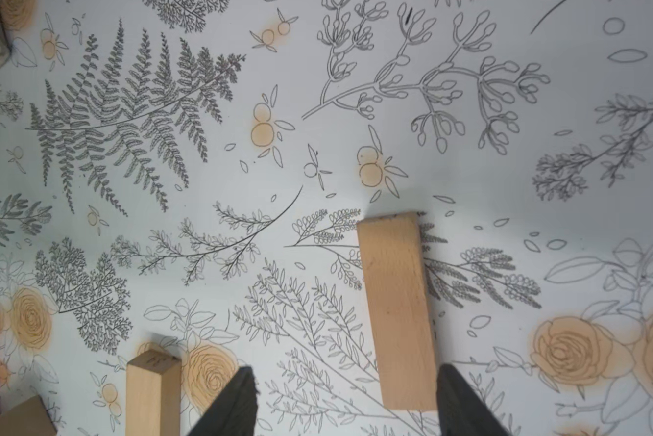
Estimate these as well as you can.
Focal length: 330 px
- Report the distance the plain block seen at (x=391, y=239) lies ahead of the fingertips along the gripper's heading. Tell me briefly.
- 5.2 centimeters along the approach axis.
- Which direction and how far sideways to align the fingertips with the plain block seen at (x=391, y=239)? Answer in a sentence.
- I'd say 2.0 centimeters to the right.
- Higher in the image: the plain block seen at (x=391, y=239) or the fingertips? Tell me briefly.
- In the image, the plain block seen at (x=391, y=239) appears higher than the fingertips.
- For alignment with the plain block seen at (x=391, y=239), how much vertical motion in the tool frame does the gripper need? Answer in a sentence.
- Jog 1.2 centimeters up.
